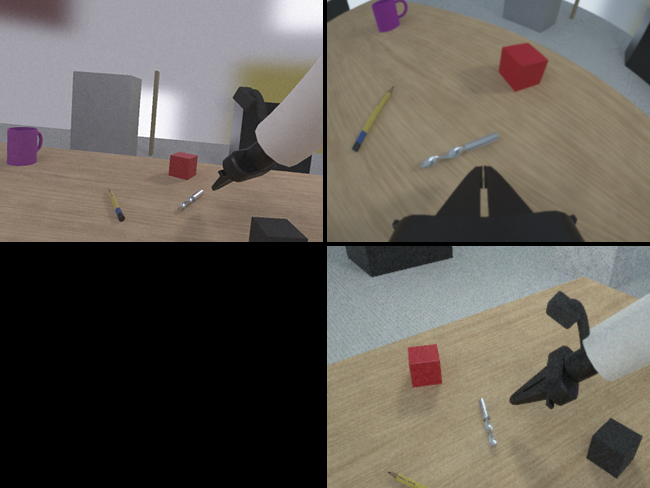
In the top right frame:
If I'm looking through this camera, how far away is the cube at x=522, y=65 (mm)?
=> 231 millimeters, roughly.
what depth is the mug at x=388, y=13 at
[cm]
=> Close to 34.7 centimeters.
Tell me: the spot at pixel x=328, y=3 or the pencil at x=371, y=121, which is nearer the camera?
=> The pencil at x=371, y=121 is nearer the lens.
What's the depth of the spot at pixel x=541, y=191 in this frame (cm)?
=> It's 18.9 centimeters away.
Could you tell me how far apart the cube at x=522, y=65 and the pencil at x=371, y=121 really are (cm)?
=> approx 23.5 centimeters
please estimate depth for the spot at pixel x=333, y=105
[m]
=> Maybe 0.231 meters.
